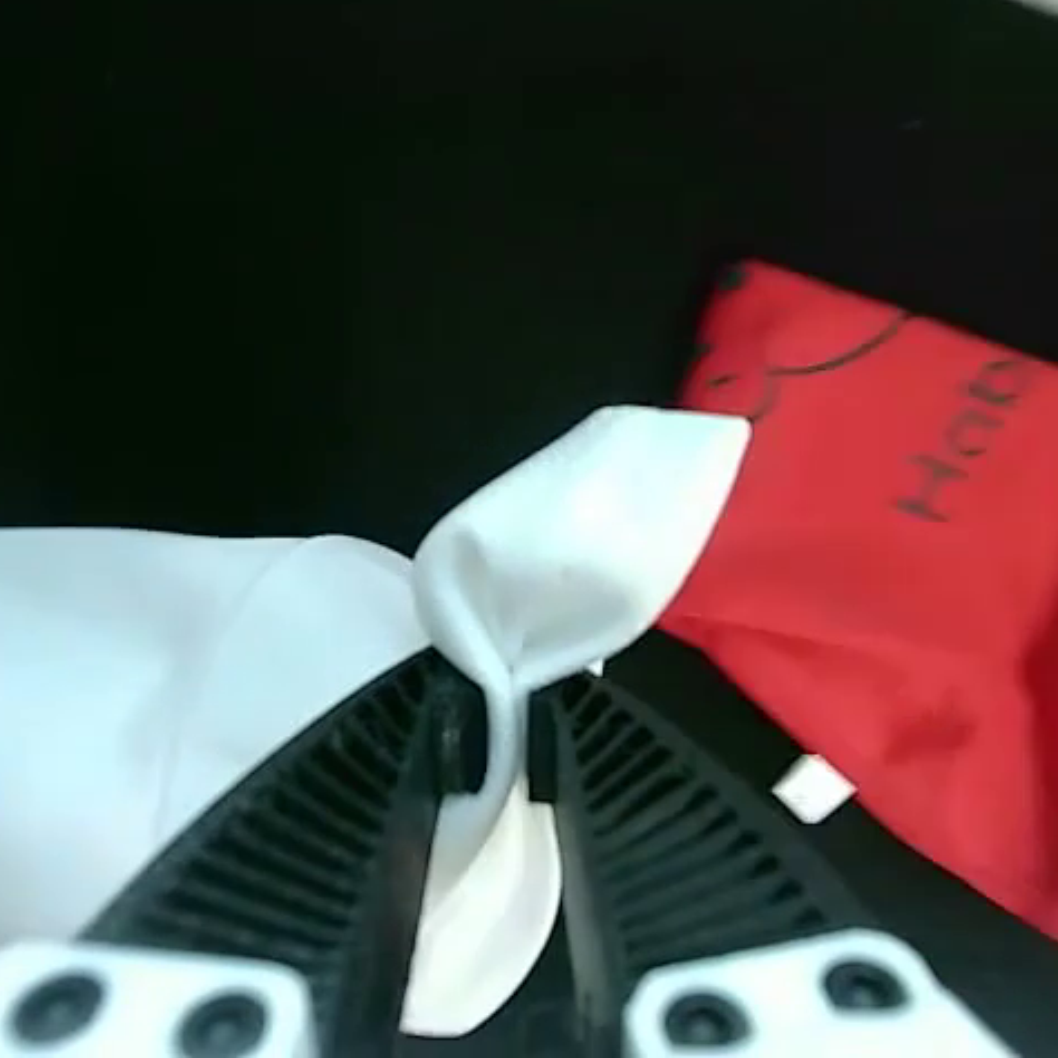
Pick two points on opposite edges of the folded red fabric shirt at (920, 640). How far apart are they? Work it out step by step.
True span ≈ 14.1 cm
Endpoints: (859, 795), (1033, 360)
Span in pixels = sqrt((1033 - 859)^2 + (795 - 360)^2) = 469 px
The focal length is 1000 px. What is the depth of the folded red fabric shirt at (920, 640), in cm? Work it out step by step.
Depth = focal length * true span / span in pixels = 1000 * 14.1 / 469 = 30.1 cm
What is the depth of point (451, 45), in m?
0.309
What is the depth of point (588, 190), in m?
0.309
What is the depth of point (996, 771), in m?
0.284
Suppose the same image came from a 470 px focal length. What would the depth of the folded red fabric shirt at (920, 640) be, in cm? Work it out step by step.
Depth = focal length * true span / span in pixels = 470 * 14.1 / 469 = 14.1 cm
